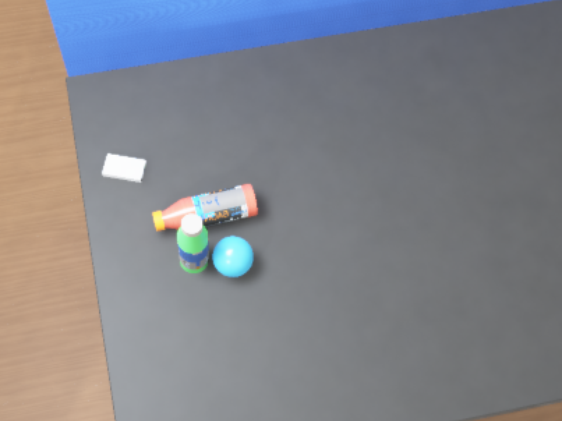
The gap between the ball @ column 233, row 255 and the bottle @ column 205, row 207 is 32 millimeters.
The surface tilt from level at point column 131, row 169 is 1 degree.
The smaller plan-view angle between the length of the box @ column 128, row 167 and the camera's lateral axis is 9 degrees.
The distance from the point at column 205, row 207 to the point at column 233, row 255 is 95 millimeters.
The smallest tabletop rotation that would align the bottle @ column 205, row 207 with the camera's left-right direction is 16 degrees.
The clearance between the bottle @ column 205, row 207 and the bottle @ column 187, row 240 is 19 millimeters.
